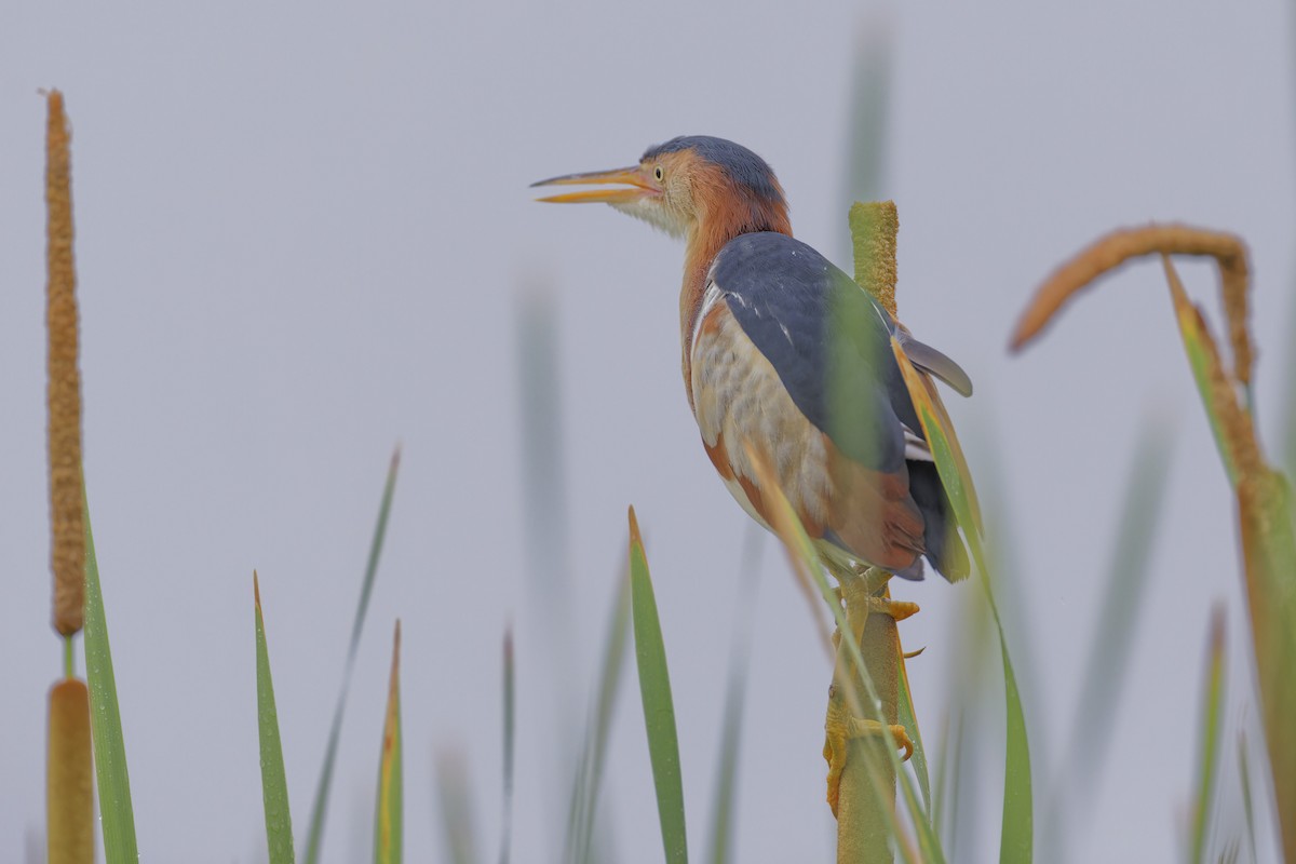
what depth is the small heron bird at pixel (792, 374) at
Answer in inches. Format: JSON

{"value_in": 35.5}

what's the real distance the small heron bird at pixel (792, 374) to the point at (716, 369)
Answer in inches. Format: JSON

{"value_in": 2.2}

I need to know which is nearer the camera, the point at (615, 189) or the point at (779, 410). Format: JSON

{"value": "point at (779, 410)"}

